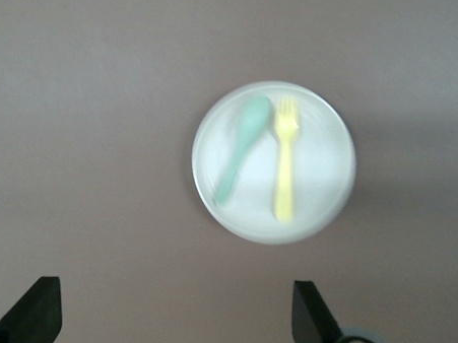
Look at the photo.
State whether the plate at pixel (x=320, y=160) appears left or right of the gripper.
right
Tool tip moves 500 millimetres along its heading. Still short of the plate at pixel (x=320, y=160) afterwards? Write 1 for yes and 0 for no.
0
